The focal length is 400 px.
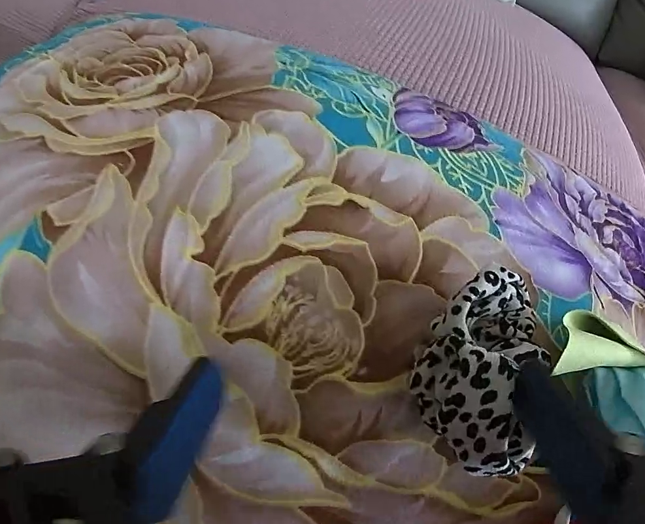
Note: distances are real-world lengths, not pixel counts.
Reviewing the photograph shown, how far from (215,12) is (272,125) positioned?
20.6 centimetres

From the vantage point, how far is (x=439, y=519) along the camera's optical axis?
0.397ft

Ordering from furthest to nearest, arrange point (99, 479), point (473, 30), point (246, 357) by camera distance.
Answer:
point (473, 30) > point (246, 357) > point (99, 479)

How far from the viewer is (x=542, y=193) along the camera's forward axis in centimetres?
23.5

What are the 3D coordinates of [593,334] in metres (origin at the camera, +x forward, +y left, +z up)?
(0.130, -0.106, -0.030)

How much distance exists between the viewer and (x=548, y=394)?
85 mm

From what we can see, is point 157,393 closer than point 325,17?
Yes

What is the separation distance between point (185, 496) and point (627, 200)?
398 mm

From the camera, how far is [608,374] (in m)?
0.136

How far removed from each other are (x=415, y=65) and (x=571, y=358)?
0.919 ft

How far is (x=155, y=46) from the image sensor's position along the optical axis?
0.256 m

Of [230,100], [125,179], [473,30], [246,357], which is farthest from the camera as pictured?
[473,30]

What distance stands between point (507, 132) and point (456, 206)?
124 millimetres

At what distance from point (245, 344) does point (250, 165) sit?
0.306 feet

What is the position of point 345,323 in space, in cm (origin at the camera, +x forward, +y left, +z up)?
(16.2, -0.9, -2.5)

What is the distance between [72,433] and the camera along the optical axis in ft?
0.385

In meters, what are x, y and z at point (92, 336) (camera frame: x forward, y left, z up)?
(0.138, 0.091, -0.029)

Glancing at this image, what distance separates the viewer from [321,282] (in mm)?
171

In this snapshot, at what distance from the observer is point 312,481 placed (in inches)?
4.97

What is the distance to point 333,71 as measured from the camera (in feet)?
0.914

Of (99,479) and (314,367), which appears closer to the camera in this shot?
(99,479)

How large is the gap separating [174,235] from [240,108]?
98 millimetres
